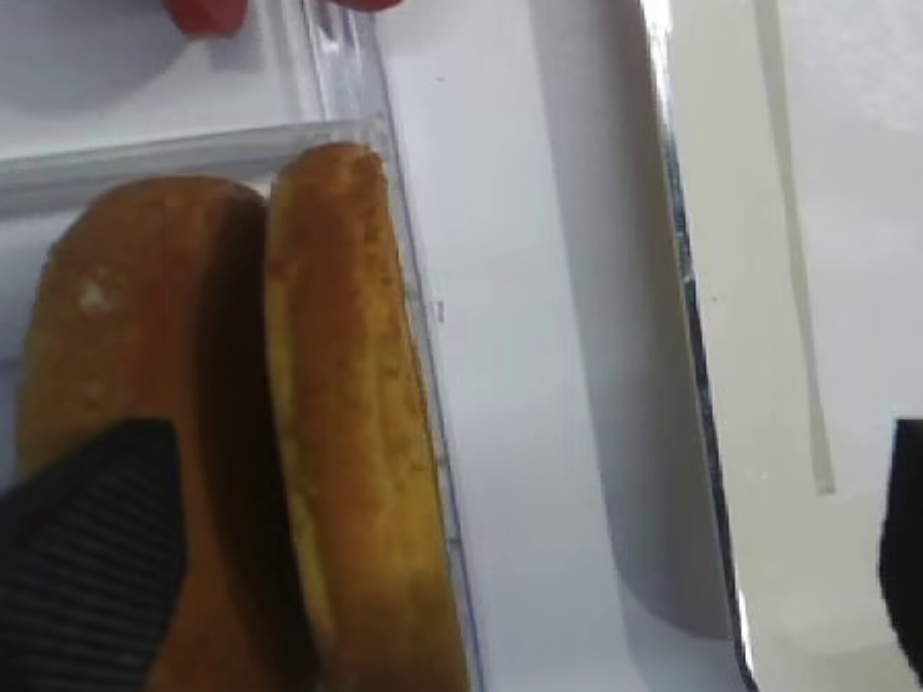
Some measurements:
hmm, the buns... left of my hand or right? Left
